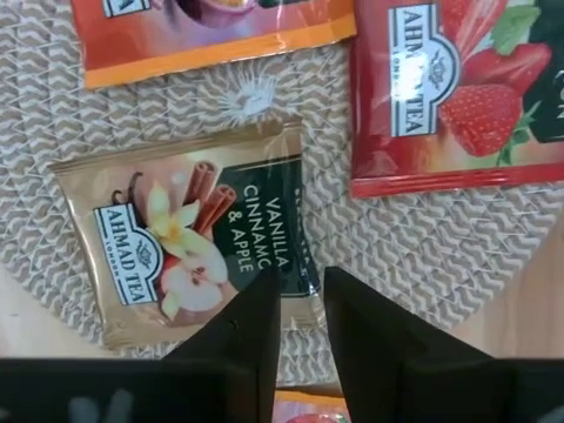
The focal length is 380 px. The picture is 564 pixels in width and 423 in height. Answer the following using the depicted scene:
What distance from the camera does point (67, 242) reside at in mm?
124

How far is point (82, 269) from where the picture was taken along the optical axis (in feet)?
0.41

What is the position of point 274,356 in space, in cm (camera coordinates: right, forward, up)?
(-0.2, 8.3, -3.2)

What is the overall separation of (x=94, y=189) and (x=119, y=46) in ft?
0.14

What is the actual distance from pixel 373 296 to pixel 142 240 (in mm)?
72

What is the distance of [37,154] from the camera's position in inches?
4.64

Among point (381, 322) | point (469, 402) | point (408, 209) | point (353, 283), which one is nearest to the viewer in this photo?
point (469, 402)

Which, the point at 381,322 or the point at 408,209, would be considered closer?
the point at 381,322

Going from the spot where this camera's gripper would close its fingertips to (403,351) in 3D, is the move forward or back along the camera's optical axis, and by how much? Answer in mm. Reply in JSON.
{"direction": "back", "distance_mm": 48}

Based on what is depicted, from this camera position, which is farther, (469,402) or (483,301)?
(483,301)

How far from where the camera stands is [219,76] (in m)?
0.11

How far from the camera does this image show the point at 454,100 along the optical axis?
104mm

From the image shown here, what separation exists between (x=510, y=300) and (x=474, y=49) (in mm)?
84

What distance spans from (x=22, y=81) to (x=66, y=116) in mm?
16

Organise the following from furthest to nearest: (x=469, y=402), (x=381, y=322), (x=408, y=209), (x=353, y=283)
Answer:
1. (x=408, y=209)
2. (x=353, y=283)
3. (x=381, y=322)
4. (x=469, y=402)

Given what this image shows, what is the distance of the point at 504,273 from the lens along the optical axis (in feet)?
0.40

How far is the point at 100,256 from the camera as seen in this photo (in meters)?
0.12

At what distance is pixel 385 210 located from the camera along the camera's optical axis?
11.7 centimetres

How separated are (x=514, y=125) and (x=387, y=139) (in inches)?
1.34

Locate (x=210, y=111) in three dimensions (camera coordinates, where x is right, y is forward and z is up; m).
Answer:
(-0.021, 0.113, 0.030)

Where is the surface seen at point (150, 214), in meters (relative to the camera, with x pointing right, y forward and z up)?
(-0.040, 0.116, -0.001)

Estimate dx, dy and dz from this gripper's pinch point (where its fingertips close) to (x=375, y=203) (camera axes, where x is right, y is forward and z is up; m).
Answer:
(0.022, 0.007, 0.021)

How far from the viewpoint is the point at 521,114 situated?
10.6 cm

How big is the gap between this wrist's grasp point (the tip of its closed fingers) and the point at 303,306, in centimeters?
1.9

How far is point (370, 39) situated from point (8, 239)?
0.13 meters

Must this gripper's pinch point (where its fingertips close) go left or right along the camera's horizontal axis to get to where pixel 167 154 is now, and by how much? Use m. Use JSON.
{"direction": "left", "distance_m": 0.041}

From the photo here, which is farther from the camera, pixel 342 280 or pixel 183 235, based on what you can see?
pixel 183 235
